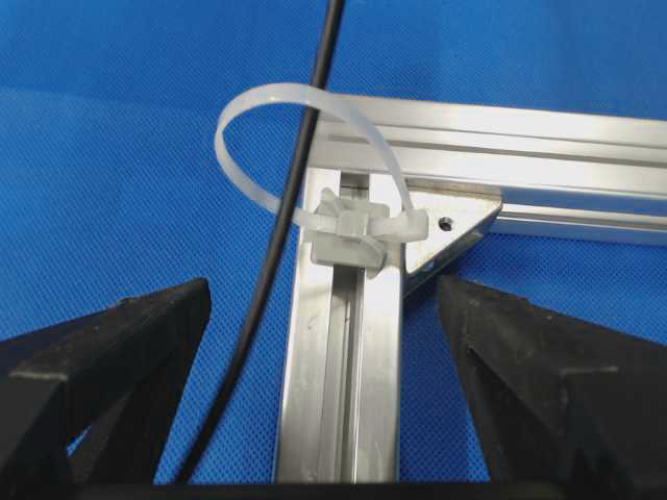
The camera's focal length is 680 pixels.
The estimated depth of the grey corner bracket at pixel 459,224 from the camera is 7.7 inches.
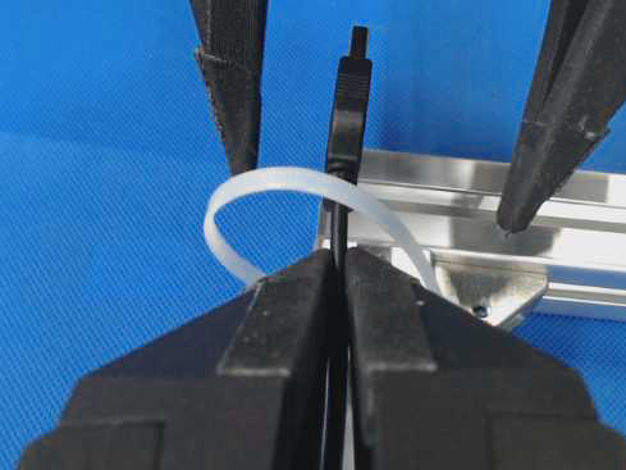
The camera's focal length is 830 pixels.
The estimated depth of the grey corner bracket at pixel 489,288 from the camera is 7.9 inches.
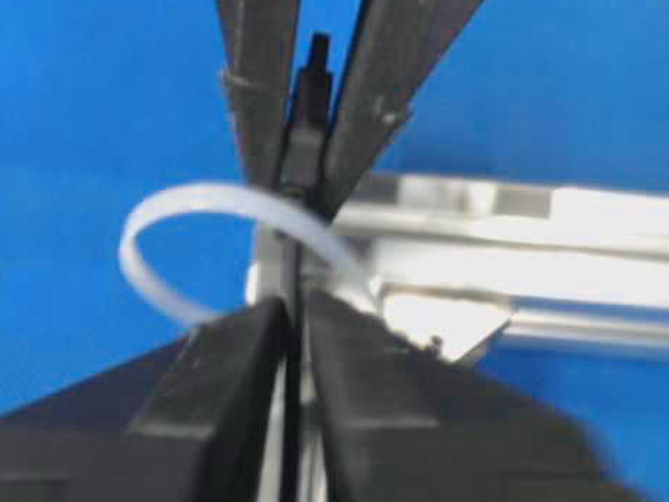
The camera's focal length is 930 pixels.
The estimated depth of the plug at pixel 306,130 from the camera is 5.8 inches.
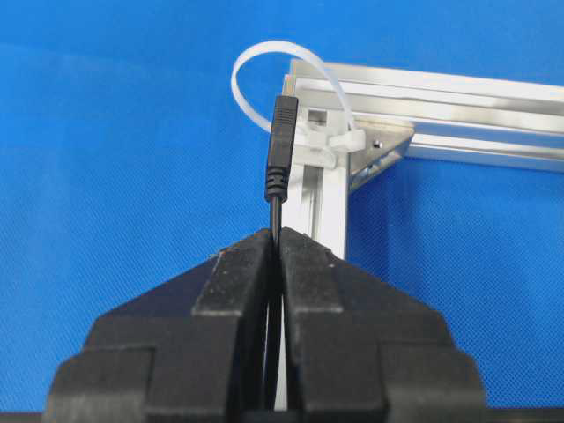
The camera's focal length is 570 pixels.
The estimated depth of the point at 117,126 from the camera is 10.9 inches.
